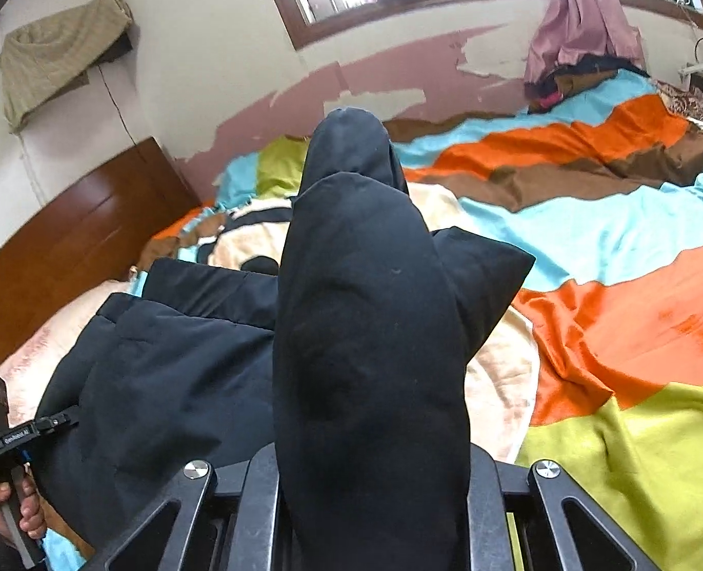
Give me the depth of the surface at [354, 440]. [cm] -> Approximately 6.5 centimeters.
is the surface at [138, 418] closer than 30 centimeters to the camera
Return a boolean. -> True
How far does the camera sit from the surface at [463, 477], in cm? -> Approximately 6.2 centimeters.
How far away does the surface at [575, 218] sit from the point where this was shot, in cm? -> Approximately 38.9 centimeters.
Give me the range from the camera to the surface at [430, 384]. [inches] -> Approximately 2.8 inches.
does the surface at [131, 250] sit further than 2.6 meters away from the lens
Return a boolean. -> False
